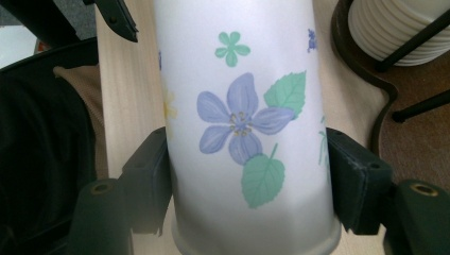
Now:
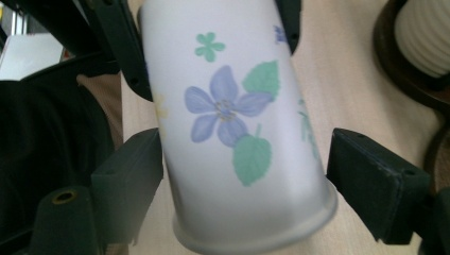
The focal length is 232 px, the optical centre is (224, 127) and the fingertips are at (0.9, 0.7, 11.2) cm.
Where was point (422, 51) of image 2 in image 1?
[369, 38]
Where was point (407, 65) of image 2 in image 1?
[357, 50]
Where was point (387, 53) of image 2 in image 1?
[342, 40]
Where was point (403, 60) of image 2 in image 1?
[355, 45]
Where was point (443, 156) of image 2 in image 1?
[385, 128]
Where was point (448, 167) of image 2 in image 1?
[389, 136]
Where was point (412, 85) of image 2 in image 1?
[362, 68]
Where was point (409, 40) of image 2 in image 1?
[358, 28]
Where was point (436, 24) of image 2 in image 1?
[377, 14]
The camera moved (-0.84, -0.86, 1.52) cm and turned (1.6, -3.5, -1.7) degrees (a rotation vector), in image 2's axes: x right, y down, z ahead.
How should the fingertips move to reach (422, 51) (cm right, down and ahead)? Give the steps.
In image 1: (369, 38)
Lens distortion: small
Without the rotation = (369, 38) rotated by (-1.6, 3.5, 1.7) degrees = (390, 46)
Parallax in x = 390 - 422 = -32 px
Pixels from centre = 390 - 224 = 166 px
Depth = (focal length · move right - pixels from centre · move ahead) / parallax = (232 · (-0.84) - 166 · 1.52) / (-32) = (-194.88 - 252.32) / (-32) = -447.2 / (-32) = 14.0 cm
Right of the camera ≈ 12.1 cm
Down from the camera ≈ -4.6 cm
Offset = (right, down, depth) - fingertips = (12.1, -4.6, 14.0) - (0.9, 0.7, 11.2) = (11.2, -5.3, 2.8) cm
Is that point where the fingertips would close? no
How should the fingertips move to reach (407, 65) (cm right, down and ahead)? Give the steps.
In image 1: (357, 50)
Lens distortion: small
Without the rotation = (357, 50) rotated by (-1.6, 3.5, 1.7) degrees = (377, 59)
Parallax in x = 377 - 407 = -30 px
Pixels from centre = 377 - 224 = 153 px
Depth = (focal length · move right - pixels from centre · move ahead) / parallax = (232 · (-0.84) - 153 · 1.52) / (-30) = (-194.88 - 232.56) / (-30) = -427.44 / (-30) = 14.2 cm
Right of the camera = (x - centre x) · depth / focal length = (407 - 224) · 14.2 / 232 = 11.2 cm
Down from the camera = (y - centre y) · depth / focal length = (65 - 127) · 14.2 / 232 = -3.8 cm
Offset = (right, down, depth) - fingertips = (11.2, -3.8, 14.2) - (0.9, 0.7, 11.2) = (10.3, -4.5, 3.0) cm
Is that point where the fingertips would close? no
